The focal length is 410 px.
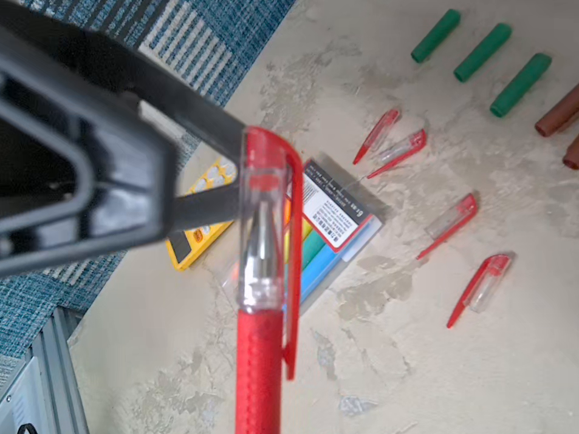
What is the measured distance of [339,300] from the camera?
31.8 cm

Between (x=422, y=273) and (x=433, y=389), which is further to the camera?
(x=422, y=273)

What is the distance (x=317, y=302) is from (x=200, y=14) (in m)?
0.398

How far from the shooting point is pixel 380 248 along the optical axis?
318 millimetres

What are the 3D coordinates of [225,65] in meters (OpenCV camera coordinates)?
(-0.092, -0.195, 0.591)

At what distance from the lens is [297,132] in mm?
432

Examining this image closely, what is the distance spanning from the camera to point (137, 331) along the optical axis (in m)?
0.450

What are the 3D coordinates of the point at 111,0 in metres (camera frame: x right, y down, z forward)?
(-0.207, -0.230, 0.483)

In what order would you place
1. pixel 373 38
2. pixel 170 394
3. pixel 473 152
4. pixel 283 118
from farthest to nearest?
pixel 283 118 → pixel 373 38 → pixel 170 394 → pixel 473 152

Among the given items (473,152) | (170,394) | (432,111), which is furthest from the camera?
(170,394)

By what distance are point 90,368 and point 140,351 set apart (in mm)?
100

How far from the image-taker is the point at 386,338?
28.4cm

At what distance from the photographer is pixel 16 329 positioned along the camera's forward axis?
0.569 meters

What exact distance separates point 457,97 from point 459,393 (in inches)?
8.14

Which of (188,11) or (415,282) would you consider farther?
(188,11)

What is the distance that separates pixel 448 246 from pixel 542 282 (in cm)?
5.8

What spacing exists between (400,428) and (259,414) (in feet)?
0.705

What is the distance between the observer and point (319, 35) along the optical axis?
47.7cm

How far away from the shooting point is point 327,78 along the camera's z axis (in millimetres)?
440

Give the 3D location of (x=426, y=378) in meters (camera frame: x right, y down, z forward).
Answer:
(0.085, 0.096, 0.259)

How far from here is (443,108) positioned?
13.47 inches

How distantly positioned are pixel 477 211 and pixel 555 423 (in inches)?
4.97

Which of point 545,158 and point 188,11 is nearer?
point 545,158
